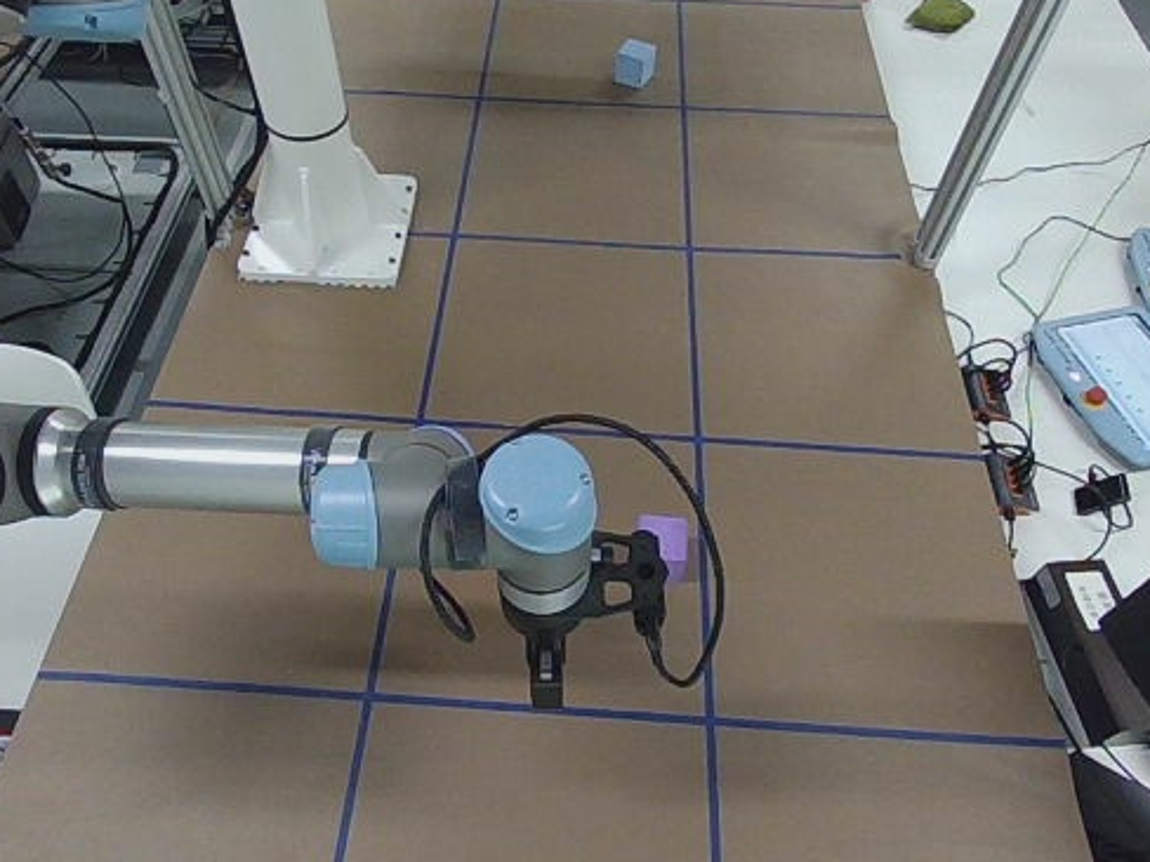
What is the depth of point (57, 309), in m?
2.348
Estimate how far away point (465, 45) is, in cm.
181.3
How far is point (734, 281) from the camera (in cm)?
141.4
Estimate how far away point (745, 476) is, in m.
1.196
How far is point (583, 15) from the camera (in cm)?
188.0
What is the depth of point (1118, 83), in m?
1.930
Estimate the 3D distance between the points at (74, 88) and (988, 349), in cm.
326.3
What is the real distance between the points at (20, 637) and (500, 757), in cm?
96.8
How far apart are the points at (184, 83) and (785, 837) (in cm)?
126.1
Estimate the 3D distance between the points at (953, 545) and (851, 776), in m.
0.351
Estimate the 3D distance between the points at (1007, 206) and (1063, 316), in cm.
31.7
